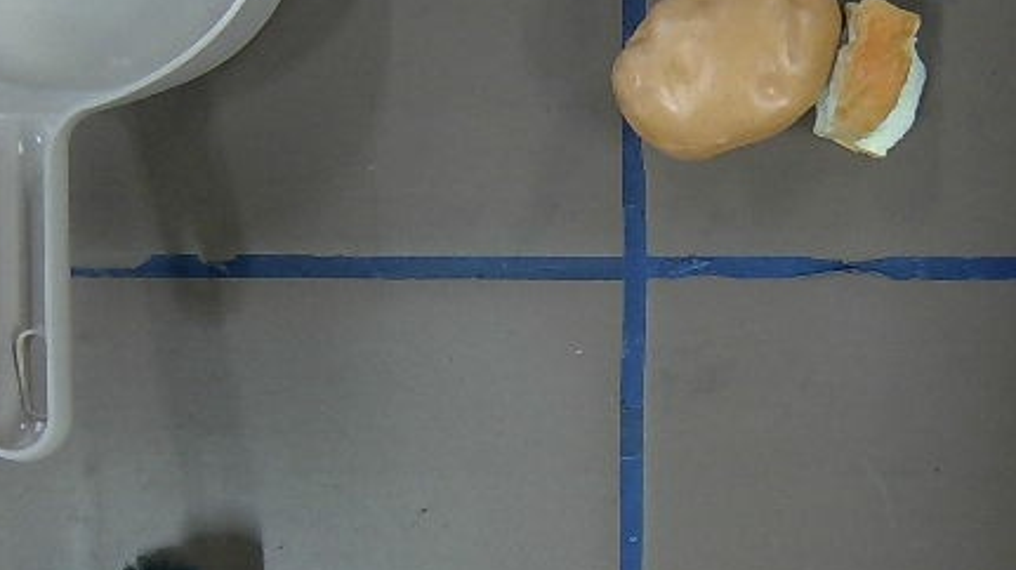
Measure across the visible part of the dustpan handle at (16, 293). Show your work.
Actual size ≈ 12.7 cm
Opposite edges: (16, 458), (18, 118)
Size in the image = √((18 − 16)² + (458 − 118)²) = 340 px
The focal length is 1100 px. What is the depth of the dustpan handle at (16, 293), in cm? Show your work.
Distance = focal length × actual size ÷ size in the image = 1100 × 12.7 ÷ 340 = 41.1 cm
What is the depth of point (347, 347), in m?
0.48
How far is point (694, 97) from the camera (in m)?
0.42
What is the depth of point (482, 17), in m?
0.46
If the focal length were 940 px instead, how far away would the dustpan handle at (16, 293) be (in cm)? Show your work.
Distance = focal length × actual size ÷ size in the image = 940 × 12.7 ÷ 340 = 35.1 cm
